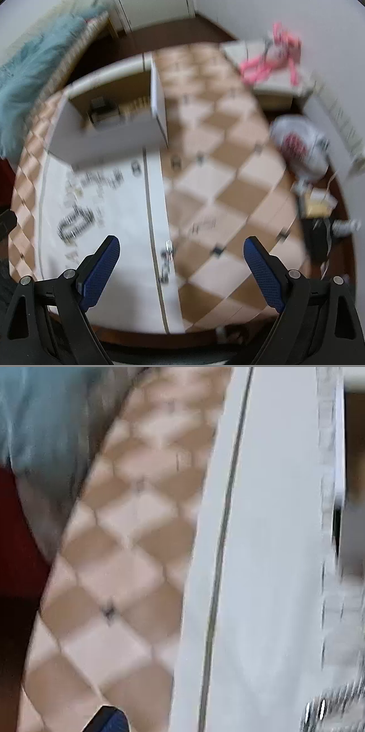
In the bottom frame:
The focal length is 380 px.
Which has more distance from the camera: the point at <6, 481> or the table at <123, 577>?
The point at <6, 481>
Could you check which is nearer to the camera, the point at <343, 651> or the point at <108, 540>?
The point at <343, 651>
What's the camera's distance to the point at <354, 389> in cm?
~24.4 cm
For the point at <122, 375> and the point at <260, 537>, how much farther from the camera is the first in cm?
~27.0 cm
